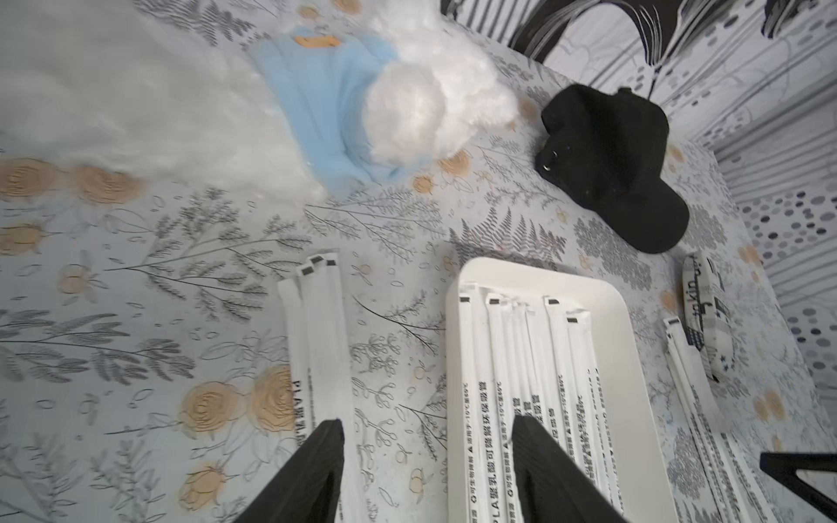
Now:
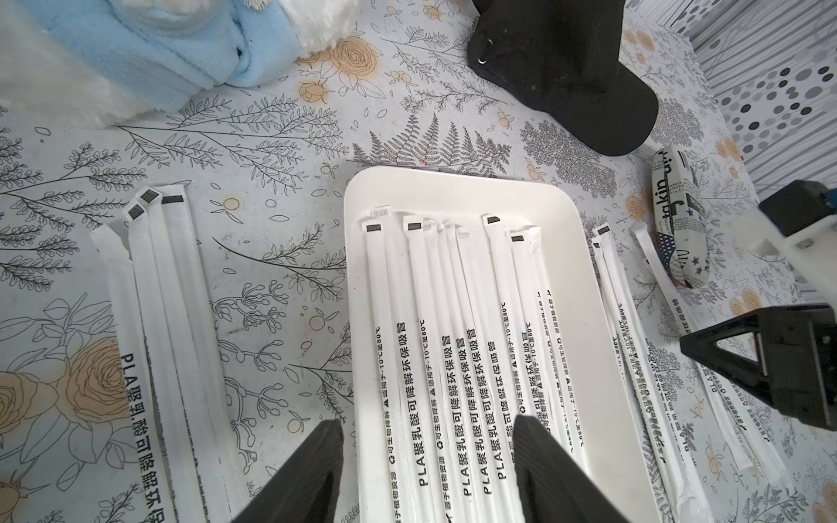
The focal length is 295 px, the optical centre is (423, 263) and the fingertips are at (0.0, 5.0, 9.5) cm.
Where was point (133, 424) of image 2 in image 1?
[297, 437]
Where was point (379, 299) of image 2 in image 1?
[467, 360]
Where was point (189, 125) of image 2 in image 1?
[341, 206]
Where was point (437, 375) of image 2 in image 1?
[509, 431]
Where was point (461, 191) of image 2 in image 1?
[533, 278]
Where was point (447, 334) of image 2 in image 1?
[517, 397]
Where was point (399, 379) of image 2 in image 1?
[480, 430]
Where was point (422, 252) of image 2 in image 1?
[499, 323]
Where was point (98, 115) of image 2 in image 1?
[288, 196]
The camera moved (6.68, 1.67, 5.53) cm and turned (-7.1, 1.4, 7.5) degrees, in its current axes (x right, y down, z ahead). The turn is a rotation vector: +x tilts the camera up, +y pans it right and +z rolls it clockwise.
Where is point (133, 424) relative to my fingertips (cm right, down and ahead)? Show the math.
Match in image 1: (297, 437)
Lens distortion: small
Corrected for the turn = (297, 437) rotated by (7.1, -1.4, -7.5) degrees = (317, 406)
Parallax in x = 317 − 133 = 184 px
Pixels from centre = 317 − 423 = -106 px
Depth = (focal length × move right − pixels from centre × move ahead) / parallax = (295 × 6.68 − (-106) × 5.53) / 184 = (1970.6 − (-586.18)) / 184 = 2556.78 / 184 = 13.9 cm
Right of the camera ≈ -13.7 cm
Down from the camera ≈ 7.1 cm
Offset = (right, down, depth) − fingertips = (-13.7, 7.1, 13.9) − (0.0, 5.0, 9.5) = (-13.7, 2.1, 4.4) cm
Would the fingertips close on that exact spot? no
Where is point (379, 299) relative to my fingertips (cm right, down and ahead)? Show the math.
Match in image 1: (467, 360)
Lens distortion: small
Corrected for the turn = (467, 360) rotated by (7.1, -1.4, -7.5) degrees = (468, 315)
Parallax in x = 468 − 379 = 89 px
Pixels from centre = 468 − 423 = 45 px
Depth = (focal length × move right − pixels from centre × move ahead) / parallax = (295 × 6.68 − 45 × 5.53) / 89 = (1970.6 − 248.85) / 89 = 1721.75 / 89 = 19.3 cm
Right of the camera ≈ -2.8 cm
Down from the camera ≈ 2.2 cm
Offset = (right, down, depth) − fingertips = (-2.8, 2.2, 19.3) − (0.0, 5.0, 9.5) = (-2.8, -2.8, 9.8) cm
Would the fingertips close on that exact spot? no
